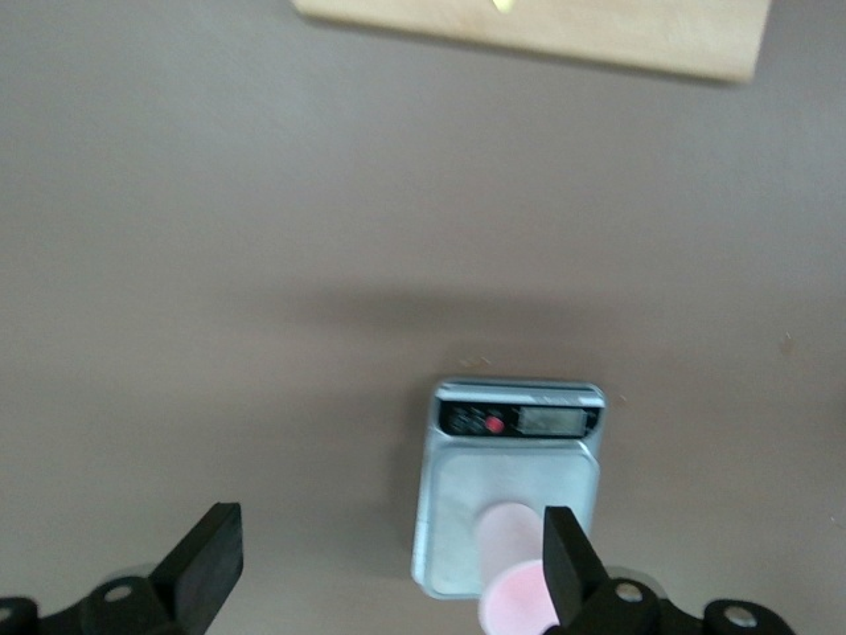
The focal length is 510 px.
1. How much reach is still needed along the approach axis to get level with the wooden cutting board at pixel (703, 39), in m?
Approximately 0.223 metres.
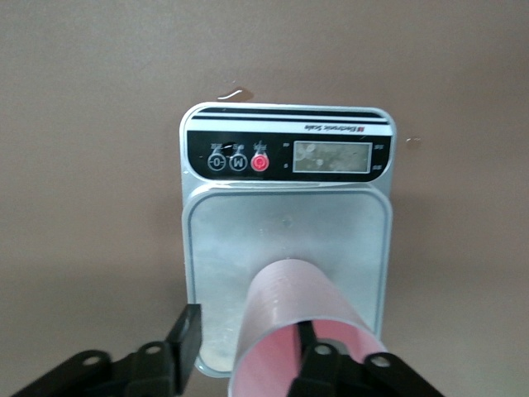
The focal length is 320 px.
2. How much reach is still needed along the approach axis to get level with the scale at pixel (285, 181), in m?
Approximately 0.061 metres.
